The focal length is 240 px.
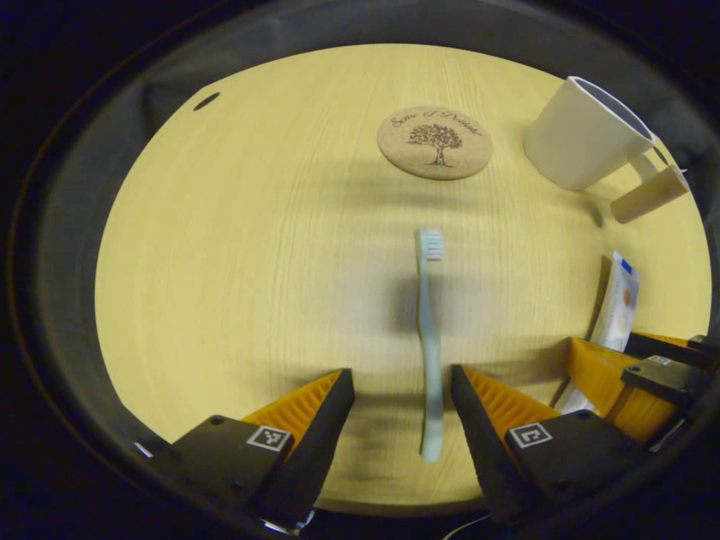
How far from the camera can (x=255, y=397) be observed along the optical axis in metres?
0.15

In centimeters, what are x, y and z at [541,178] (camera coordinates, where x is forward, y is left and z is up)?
(14.7, -15.3, 9.3)

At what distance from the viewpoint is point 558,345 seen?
124mm

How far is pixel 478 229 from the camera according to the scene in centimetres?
14.8

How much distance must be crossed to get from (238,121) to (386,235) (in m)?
0.26

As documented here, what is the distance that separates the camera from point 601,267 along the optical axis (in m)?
0.13

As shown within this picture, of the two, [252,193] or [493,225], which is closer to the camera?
[493,225]

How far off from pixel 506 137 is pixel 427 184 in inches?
4.34

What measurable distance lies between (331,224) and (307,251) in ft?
0.09

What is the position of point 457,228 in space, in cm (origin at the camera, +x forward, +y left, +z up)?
(15.0, -6.6, 3.3)

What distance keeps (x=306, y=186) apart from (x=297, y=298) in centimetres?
9.6

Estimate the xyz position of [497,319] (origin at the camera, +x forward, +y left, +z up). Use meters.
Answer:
(0.136, -0.090, -0.038)

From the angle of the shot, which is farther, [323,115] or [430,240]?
[323,115]

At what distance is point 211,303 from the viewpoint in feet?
0.56

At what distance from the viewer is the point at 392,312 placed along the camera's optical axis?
5.85 inches

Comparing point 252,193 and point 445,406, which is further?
point 252,193

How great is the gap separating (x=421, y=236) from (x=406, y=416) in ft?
0.47

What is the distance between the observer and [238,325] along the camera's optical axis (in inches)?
6.41

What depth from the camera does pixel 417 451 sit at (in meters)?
0.13

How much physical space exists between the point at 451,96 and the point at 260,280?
0.28 meters

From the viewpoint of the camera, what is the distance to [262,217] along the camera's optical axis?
174 millimetres
